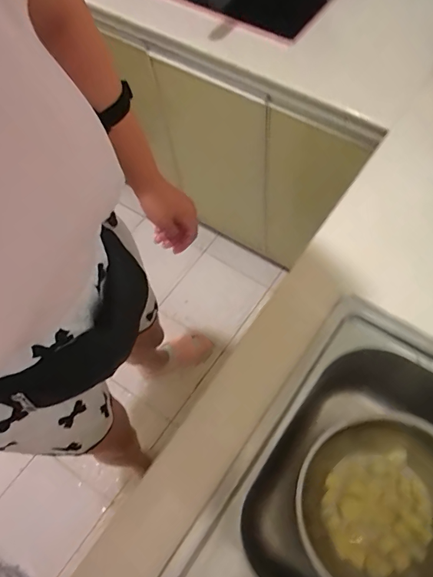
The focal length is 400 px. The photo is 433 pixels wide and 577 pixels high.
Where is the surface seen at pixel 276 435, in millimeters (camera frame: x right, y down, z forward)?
(89, 222, 562)

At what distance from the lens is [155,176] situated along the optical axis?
0.597 metres

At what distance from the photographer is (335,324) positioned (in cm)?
59.3

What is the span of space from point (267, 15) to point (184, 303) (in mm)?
833

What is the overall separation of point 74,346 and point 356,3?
1.014 metres

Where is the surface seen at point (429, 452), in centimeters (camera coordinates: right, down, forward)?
(35.0, 27.1, 59.5)

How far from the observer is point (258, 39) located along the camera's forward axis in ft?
2.877

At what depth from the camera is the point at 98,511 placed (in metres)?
1.111

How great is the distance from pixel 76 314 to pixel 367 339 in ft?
1.316

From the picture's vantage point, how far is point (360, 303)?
1.910 ft

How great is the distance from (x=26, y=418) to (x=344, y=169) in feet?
3.035

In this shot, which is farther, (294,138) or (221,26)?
(294,138)

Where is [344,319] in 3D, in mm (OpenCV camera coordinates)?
(194, 50, 585)

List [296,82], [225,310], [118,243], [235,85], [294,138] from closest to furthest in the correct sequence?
[118,243] < [296,82] < [235,85] < [294,138] < [225,310]

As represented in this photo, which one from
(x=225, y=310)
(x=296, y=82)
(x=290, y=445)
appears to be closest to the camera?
(x=290, y=445)

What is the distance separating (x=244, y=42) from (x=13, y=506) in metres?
1.308

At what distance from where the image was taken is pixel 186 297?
1.428 m

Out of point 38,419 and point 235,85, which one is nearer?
point 38,419

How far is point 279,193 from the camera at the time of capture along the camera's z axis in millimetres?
1260

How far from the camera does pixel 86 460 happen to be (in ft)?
3.850

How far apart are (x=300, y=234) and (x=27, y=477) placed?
1103 mm

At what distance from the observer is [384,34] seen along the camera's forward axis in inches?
37.42

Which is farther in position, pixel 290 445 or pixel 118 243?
pixel 290 445
